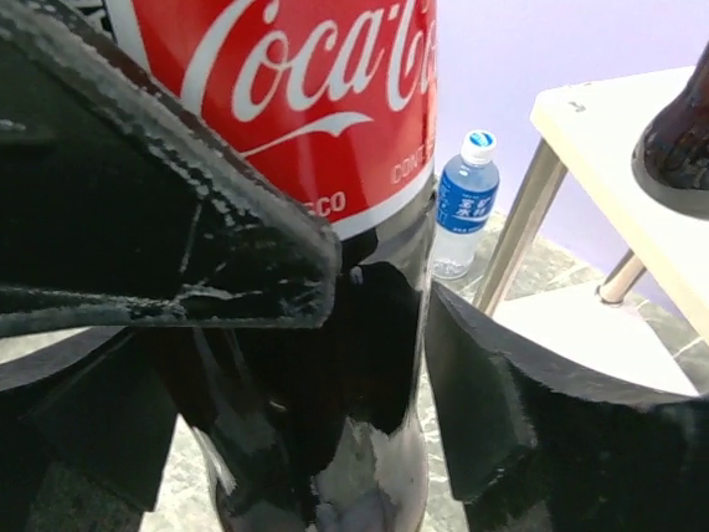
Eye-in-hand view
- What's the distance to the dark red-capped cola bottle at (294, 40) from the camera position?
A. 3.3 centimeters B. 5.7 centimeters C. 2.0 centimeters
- B
